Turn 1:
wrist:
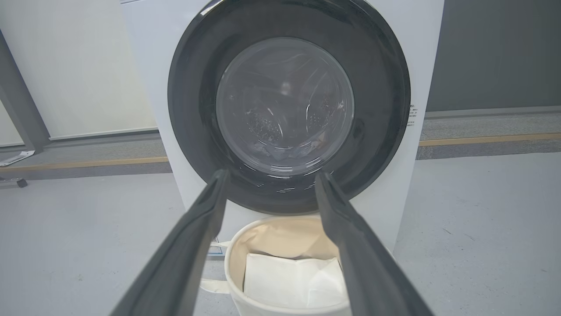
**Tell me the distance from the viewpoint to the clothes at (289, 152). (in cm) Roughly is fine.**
53 centimeters.

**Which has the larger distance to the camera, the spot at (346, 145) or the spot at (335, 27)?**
The spot at (346, 145).

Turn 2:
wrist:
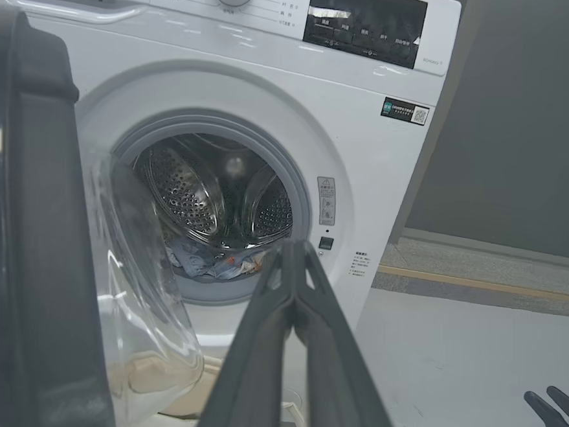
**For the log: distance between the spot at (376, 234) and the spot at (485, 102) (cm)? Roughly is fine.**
117 centimeters.

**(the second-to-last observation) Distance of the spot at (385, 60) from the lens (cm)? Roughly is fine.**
36 centimeters.

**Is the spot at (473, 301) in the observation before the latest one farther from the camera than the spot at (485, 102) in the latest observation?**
No.

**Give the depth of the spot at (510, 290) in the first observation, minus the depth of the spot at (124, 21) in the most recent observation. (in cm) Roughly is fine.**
14 centimeters.

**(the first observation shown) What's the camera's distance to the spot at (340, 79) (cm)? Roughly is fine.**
42 centimeters.

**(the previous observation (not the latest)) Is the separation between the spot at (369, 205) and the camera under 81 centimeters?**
Yes.

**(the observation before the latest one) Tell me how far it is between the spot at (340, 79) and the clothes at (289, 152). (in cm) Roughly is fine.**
21 centimeters.

